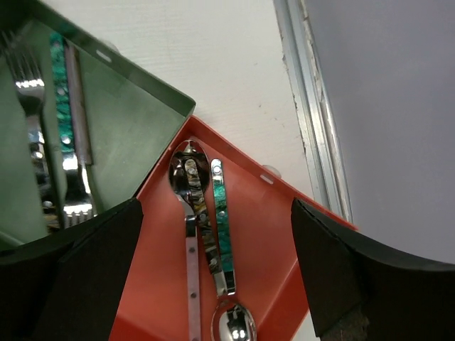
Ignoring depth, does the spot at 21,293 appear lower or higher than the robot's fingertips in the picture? lower
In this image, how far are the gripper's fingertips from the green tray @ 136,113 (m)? 0.174 metres
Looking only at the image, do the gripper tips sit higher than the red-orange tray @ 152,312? yes
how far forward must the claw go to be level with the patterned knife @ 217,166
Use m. 0.106 metres
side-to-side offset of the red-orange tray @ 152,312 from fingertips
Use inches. 2.7 inches to the left
